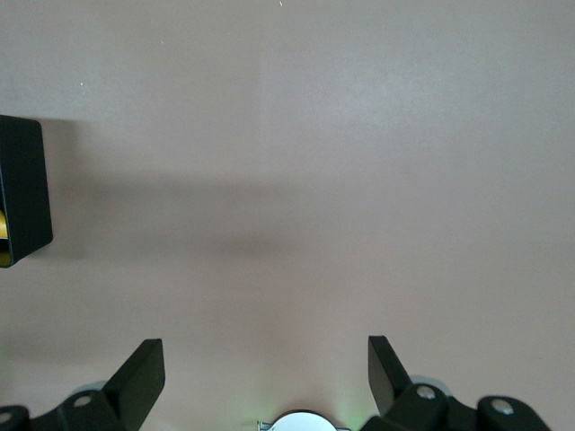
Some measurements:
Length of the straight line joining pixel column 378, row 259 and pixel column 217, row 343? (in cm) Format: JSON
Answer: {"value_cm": 35.0}
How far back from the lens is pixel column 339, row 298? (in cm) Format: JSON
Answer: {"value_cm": 63.6}
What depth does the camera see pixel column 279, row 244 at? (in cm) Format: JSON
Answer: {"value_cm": 62.0}
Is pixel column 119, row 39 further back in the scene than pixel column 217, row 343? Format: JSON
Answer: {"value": false}
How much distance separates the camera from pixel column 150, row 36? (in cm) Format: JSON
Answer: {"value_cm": 55.3}
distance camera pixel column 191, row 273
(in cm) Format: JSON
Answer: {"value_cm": 64.6}
